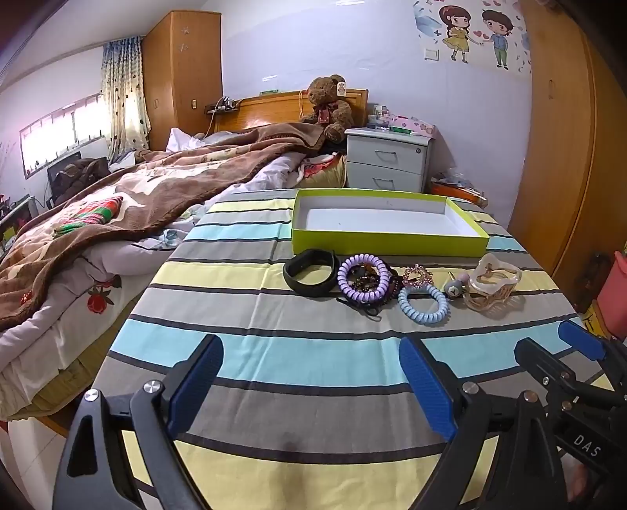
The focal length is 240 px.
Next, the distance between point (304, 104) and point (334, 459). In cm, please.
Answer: Estimated: 184.3 cm.
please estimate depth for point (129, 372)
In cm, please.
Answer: Close to 15.5 cm.
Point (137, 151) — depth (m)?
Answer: About 1.823 m.
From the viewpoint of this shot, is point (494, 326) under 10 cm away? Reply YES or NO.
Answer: NO
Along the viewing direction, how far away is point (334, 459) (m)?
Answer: 0.116 m from the camera.
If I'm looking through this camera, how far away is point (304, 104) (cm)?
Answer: About 142.7 cm.
